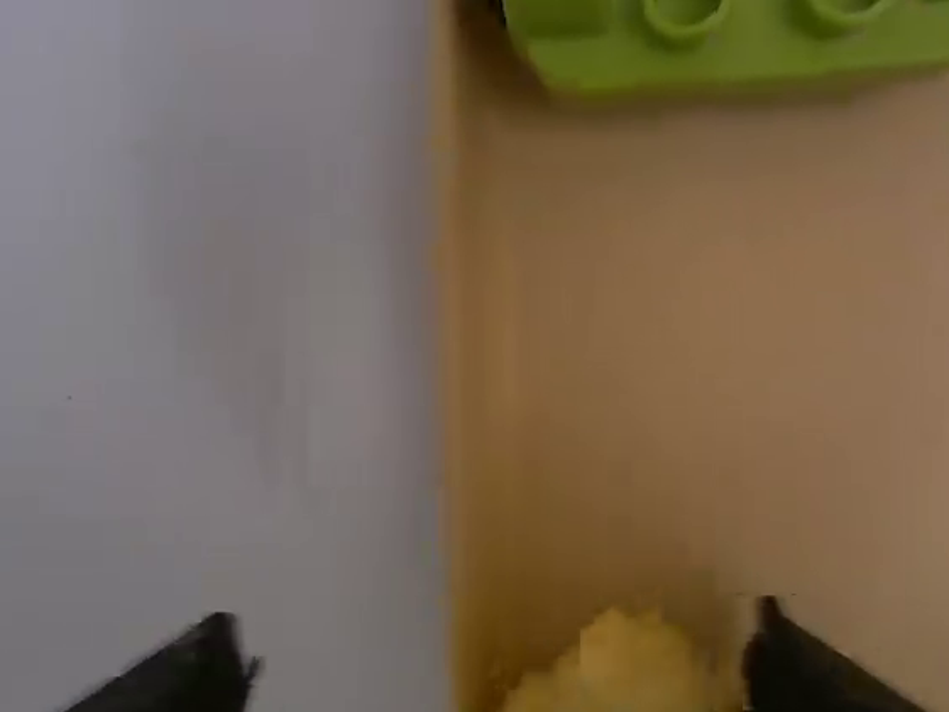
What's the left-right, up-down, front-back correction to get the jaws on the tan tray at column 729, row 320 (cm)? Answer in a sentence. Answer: In the end effector's own frame, reaching the tan tray takes a move of 4 centimeters to the right, 4 centimeters up and 2 centimeters forward.
